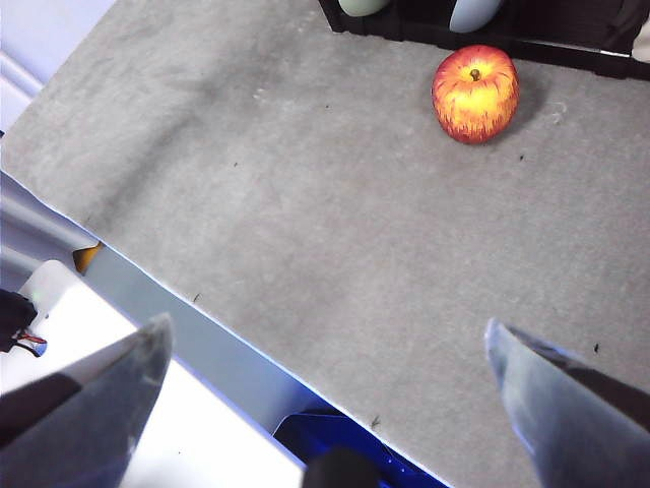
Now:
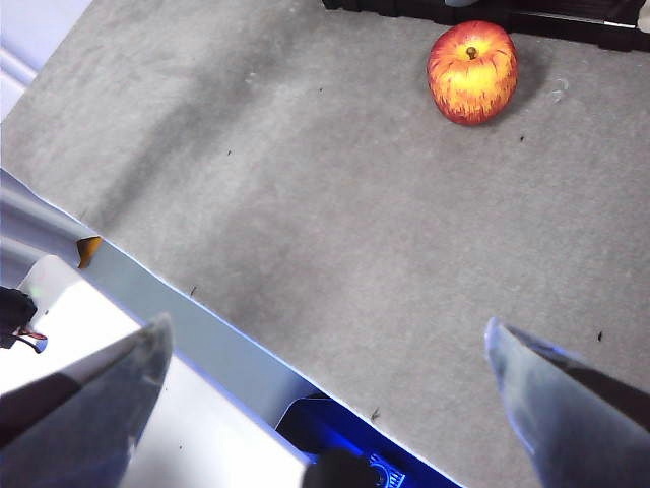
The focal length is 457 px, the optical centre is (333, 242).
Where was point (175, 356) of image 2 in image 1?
[174, 360]
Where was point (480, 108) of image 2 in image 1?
[483, 127]
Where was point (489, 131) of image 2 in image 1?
[489, 150]
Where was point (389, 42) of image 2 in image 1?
[394, 63]
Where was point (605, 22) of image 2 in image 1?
[601, 51]
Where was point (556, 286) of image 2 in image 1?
[554, 298]
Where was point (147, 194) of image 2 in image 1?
[153, 202]
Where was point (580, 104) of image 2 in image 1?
[578, 126]
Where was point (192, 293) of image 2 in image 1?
[195, 300]
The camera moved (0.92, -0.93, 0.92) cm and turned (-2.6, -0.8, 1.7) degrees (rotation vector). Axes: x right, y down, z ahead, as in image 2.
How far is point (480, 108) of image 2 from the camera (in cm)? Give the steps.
Match in image 1: (483, 127)
Lens distortion: small
With the camera's turn undone = (483, 127) rotated by (2.6, 0.8, -1.7) degrees = (488, 99)
Parallax in y = 99 − 108 = -9 px, too small to triangulate
Estimated depth ≈ 36.1 cm
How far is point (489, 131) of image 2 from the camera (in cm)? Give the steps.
Match in image 1: (489, 150)
Lens distortion: small
With the camera's turn undone = (489, 150) rotated by (2.6, 0.8, -1.7) degrees = (495, 123)
Parallax in y = 123 − 131 = -8 px, too small to triangulate
Estimated depth ≈ 38.8 cm
